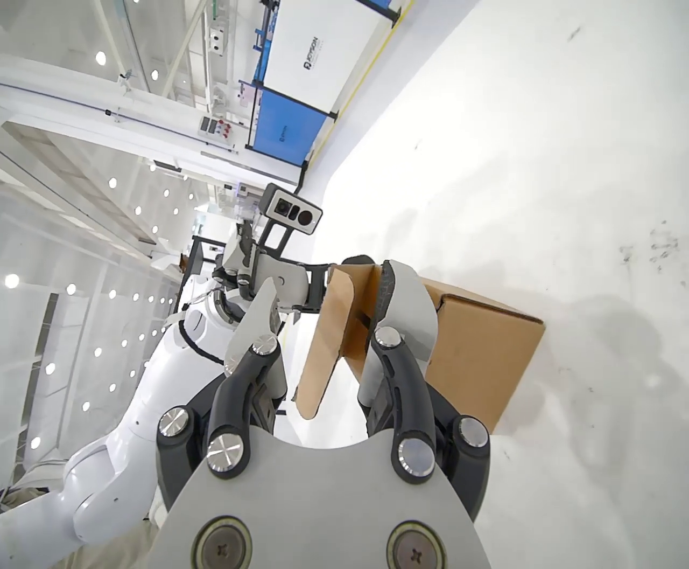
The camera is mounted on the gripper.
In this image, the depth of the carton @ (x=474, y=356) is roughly 0.135 meters.
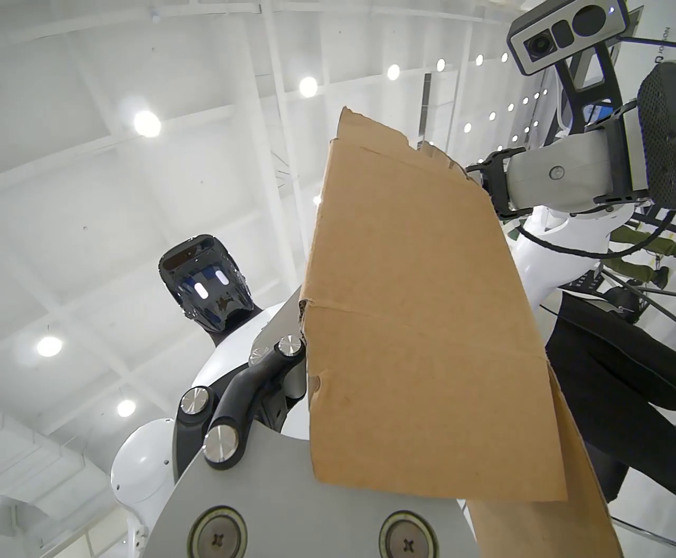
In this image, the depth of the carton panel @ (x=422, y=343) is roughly 0.067 meters.
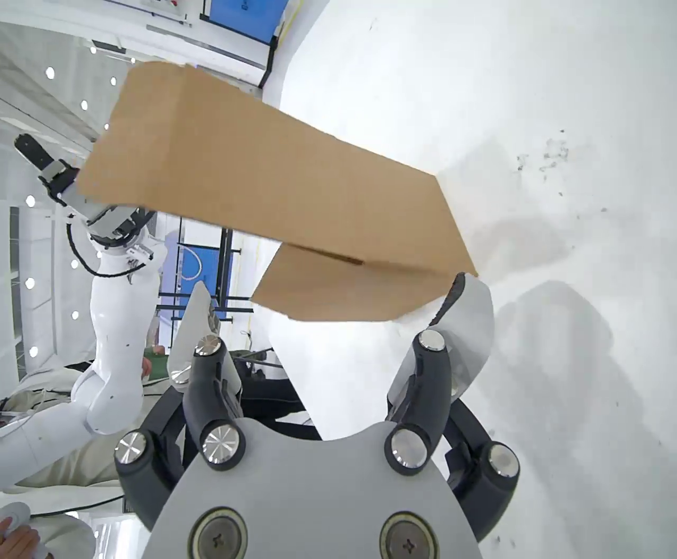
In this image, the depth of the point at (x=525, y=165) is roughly 0.121 meters.
